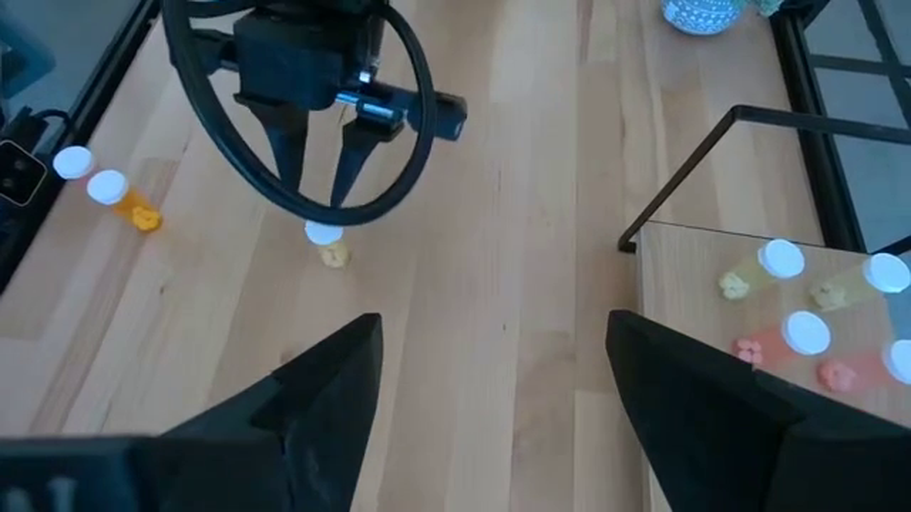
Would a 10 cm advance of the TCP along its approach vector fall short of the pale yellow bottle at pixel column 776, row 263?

Yes.

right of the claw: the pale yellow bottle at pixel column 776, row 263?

Yes.

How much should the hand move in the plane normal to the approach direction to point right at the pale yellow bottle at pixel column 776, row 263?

Right: 20.5 cm / down: 5.7 cm.

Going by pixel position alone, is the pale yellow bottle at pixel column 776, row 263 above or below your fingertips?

Above.

